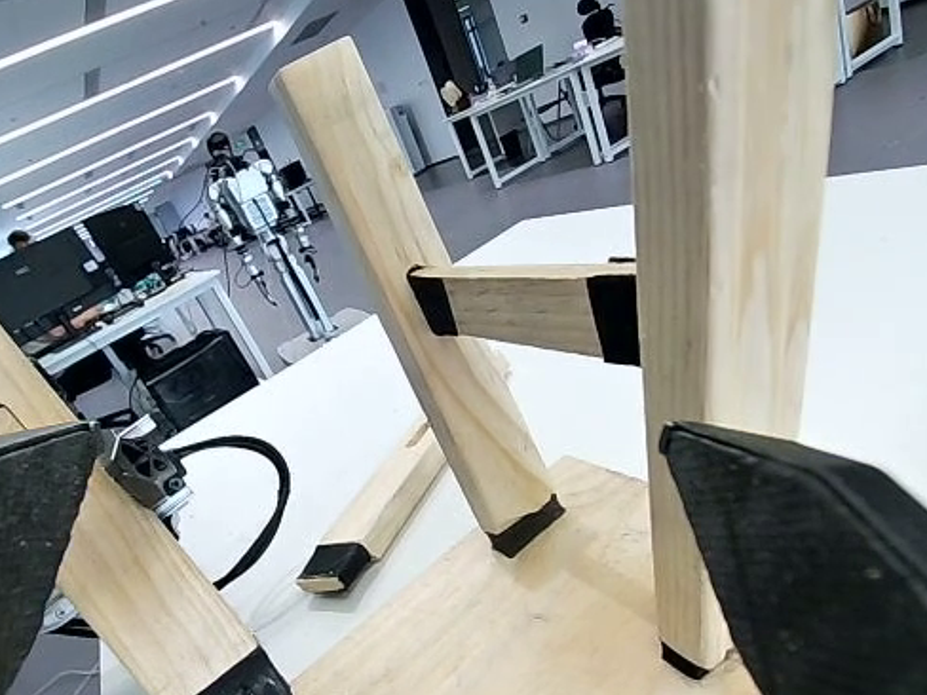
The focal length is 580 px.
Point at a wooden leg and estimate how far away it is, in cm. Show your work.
Position in the image: (348, 145)
Endpoints: (308, 55), (532, 538)
Size in pixels = √((532 − 308)² + (538 − 55)²) = 532 px
Physical size ≈ 22.2 cm
Depth = focal length × physical size ÷ size in pixels = 580 × 22.2 ÷ 532 = 24.2 cm
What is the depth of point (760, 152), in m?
0.105
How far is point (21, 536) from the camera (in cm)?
7.8
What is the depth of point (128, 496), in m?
0.212
